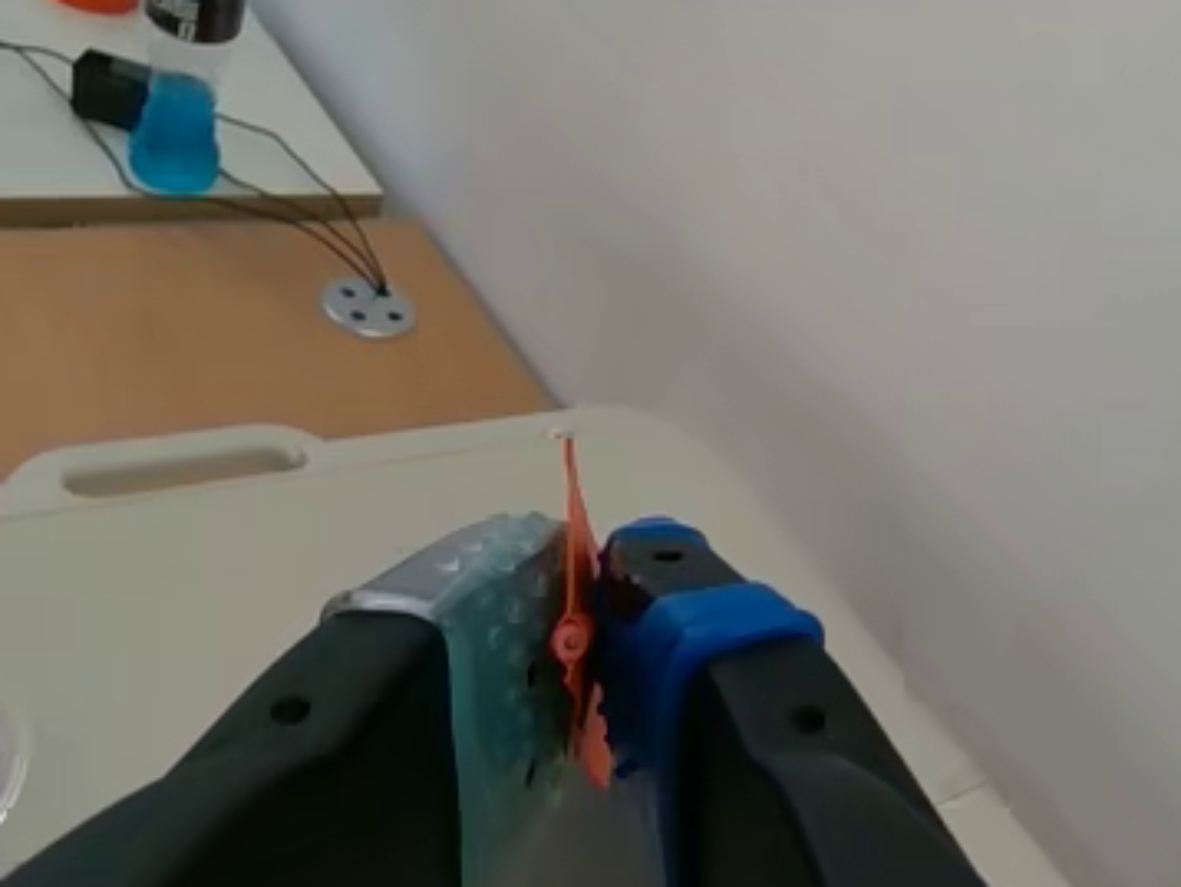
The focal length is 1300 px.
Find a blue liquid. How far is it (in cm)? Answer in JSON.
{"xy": [176, 156], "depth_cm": 101.9}
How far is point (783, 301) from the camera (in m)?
0.839
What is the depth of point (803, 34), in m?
0.780
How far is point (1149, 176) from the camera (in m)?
0.635
